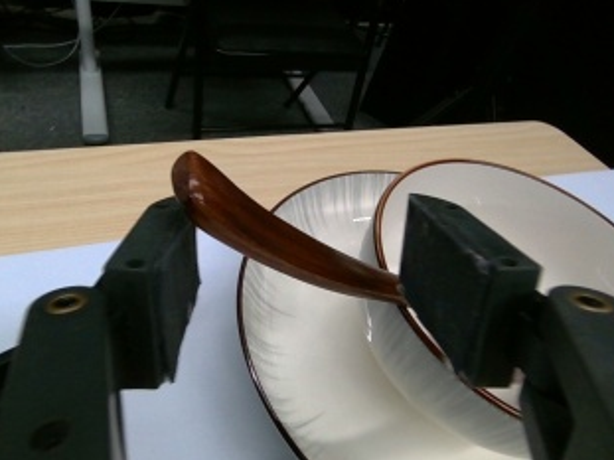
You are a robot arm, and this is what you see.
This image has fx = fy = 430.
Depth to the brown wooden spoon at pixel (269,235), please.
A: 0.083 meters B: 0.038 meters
A: 0.083 meters
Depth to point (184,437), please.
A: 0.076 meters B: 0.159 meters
B: 0.159 meters
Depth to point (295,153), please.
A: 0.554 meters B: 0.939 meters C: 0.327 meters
C: 0.327 meters
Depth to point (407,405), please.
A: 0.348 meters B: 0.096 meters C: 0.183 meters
C: 0.183 meters
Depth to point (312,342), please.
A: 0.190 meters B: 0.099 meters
A: 0.190 meters
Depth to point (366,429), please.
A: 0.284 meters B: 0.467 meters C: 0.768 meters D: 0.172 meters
D: 0.172 meters
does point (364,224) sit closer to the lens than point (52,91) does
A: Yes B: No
A: Yes
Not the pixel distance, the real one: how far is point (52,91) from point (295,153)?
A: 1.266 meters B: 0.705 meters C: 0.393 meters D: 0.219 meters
A: 1.266 meters
